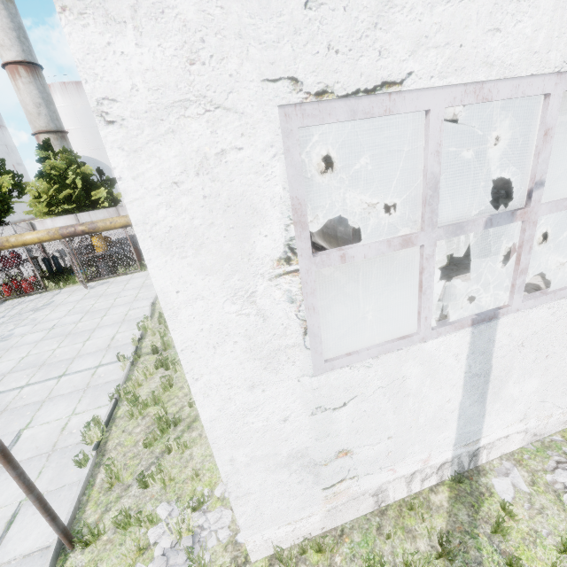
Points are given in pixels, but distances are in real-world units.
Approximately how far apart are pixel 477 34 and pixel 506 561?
18.1ft

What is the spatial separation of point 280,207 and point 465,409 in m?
3.81

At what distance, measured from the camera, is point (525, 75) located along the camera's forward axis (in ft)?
8.11

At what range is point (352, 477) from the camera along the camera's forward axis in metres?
3.75

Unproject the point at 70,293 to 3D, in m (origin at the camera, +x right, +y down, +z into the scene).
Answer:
(-11.83, 0.57, 15.74)

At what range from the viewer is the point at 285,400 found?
300cm

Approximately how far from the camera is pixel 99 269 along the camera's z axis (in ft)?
56.0

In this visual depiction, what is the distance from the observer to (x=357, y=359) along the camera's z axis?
3117mm

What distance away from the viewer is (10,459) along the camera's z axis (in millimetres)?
3551

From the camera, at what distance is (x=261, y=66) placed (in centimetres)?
194

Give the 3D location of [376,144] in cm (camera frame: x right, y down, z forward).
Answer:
(680, -1018, 2081)

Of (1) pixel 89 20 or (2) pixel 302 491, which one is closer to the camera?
(1) pixel 89 20

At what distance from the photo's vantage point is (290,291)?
2574 millimetres

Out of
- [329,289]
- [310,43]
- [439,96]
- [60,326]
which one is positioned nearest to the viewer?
[310,43]

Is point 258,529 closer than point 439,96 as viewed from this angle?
No

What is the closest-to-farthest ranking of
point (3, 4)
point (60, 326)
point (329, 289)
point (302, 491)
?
point (302, 491), point (329, 289), point (60, 326), point (3, 4)

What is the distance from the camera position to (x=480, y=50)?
2.29 metres

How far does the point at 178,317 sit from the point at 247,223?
3.21ft

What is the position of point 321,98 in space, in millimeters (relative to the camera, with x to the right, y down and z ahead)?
(279, -1369, 2102)

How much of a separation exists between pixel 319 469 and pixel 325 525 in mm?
1165

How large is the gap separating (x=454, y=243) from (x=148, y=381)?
1421 centimetres

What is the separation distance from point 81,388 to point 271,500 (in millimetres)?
6923

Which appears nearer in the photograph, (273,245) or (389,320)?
(273,245)
